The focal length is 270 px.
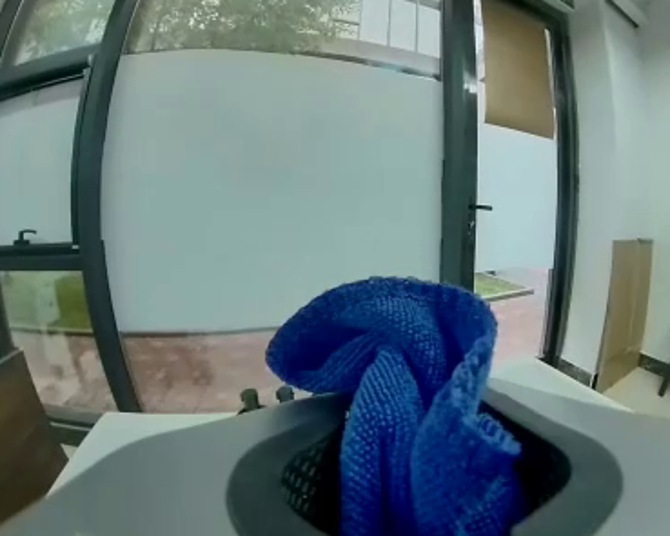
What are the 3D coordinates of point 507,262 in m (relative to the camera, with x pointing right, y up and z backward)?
(0.935, 0.022, -1.296)

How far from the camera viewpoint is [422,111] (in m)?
1.13

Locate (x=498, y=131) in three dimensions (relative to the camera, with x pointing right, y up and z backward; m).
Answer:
(0.819, 0.730, -1.153)

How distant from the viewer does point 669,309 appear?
929 mm

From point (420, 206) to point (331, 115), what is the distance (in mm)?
573

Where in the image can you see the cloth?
[409, 462]

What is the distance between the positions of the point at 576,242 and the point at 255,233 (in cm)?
180.9

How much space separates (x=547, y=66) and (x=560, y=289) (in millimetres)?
1481

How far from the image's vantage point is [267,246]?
1.17m

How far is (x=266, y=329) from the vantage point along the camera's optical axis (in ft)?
4.07

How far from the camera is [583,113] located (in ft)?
3.45

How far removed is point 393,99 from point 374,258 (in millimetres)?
749

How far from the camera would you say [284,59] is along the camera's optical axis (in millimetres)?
1037

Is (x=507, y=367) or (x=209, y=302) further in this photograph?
(x=209, y=302)

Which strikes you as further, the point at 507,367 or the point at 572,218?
the point at 572,218

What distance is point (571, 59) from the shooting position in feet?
3.38

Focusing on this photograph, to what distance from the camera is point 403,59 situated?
107.9cm
